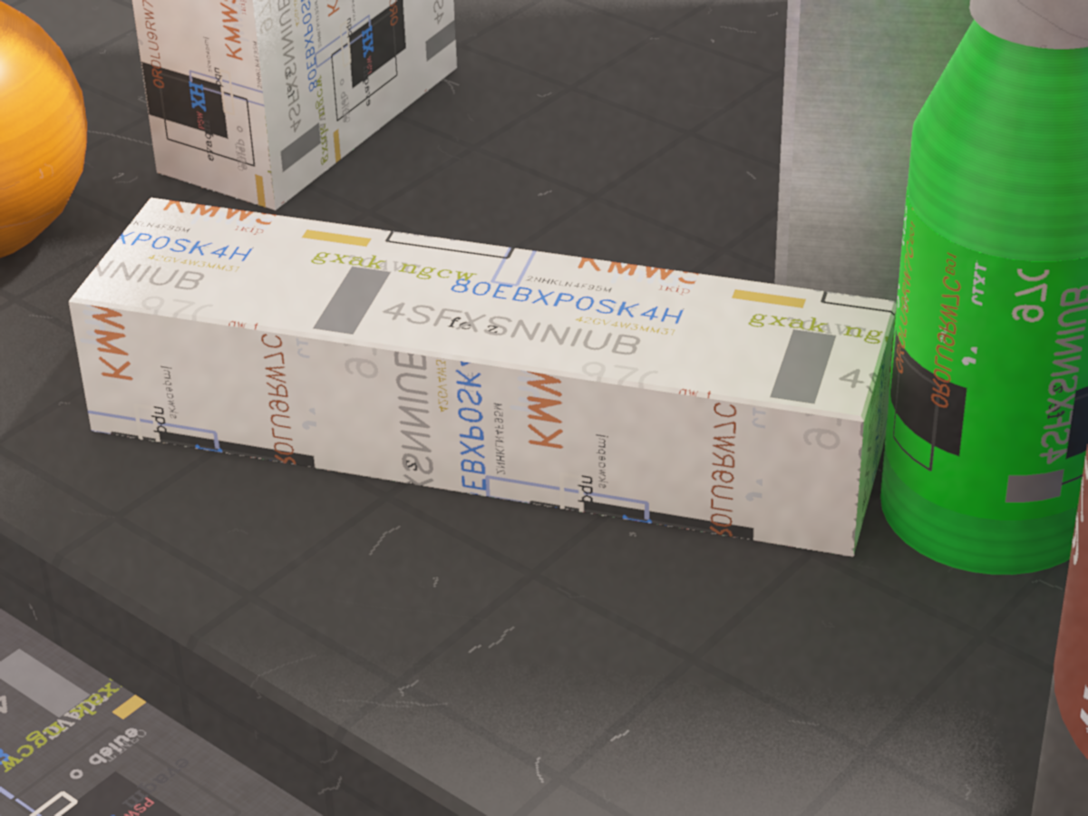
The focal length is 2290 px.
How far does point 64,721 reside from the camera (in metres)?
1.600

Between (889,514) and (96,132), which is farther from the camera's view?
(96,132)

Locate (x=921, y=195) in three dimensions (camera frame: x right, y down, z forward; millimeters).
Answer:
(74, -42, 448)

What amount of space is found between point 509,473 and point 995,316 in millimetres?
115

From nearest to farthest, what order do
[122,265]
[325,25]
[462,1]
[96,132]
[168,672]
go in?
1. [168,672]
2. [122,265]
3. [325,25]
4. [96,132]
5. [462,1]

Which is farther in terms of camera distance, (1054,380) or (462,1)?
(462,1)

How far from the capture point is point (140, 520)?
0.506m

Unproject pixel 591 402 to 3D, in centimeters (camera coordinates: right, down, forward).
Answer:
(1.0, -0.1, 48.5)

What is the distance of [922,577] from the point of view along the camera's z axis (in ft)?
1.593

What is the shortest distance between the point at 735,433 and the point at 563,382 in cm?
3.8

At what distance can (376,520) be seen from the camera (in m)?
0.504

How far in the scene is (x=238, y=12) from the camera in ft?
1.887

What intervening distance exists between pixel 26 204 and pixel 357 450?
116 mm

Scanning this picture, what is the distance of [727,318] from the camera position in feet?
1.633

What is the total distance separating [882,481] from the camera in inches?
19.82

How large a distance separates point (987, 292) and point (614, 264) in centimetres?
10.0

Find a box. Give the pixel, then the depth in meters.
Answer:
(492,371), 0.488 meters

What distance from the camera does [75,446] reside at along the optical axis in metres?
0.528
